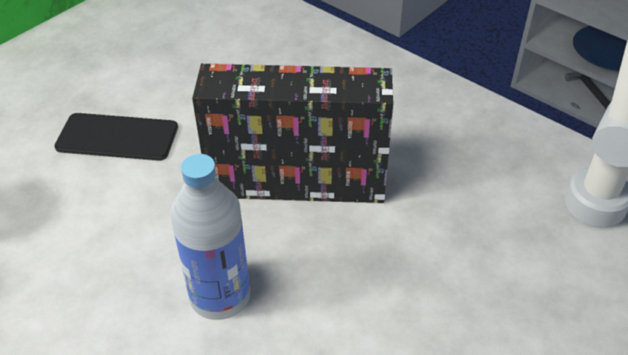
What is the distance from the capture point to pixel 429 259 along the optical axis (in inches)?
32.85

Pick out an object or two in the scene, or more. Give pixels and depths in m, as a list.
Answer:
- bottle [210, 241]: 0.685 m
- box [296, 130]: 0.812 m
- phone [117, 136]: 0.966 m

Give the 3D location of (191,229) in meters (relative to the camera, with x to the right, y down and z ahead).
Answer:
(-0.113, 0.048, 0.678)

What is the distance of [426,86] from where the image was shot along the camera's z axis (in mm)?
1046

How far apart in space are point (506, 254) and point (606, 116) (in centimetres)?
18.7

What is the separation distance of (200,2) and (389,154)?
0.45 meters

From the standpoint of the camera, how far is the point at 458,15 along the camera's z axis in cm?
276.4

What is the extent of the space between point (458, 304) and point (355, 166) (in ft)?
0.63

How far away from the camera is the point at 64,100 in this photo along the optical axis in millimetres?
1029

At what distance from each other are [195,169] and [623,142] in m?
0.45

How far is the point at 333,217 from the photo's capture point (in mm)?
878

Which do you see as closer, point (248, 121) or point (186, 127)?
point (248, 121)

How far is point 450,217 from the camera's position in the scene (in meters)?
0.88

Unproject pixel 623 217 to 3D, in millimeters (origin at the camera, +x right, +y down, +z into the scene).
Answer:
(363, 47, 863)

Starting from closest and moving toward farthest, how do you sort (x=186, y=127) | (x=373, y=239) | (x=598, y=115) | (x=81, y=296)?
(x=81, y=296) < (x=373, y=239) < (x=186, y=127) < (x=598, y=115)

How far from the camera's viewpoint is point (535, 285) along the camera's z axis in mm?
808

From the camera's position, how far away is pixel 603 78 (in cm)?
221.6

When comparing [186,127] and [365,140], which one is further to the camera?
[186,127]
